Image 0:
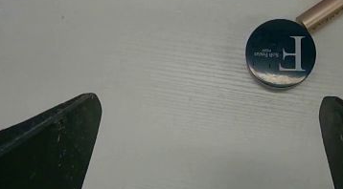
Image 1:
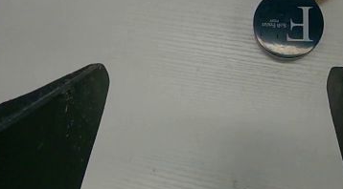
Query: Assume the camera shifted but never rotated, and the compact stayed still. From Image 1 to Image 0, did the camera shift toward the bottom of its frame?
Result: no
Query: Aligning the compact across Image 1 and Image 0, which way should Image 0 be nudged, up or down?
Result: up
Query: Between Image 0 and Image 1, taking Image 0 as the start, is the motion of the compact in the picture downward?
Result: no
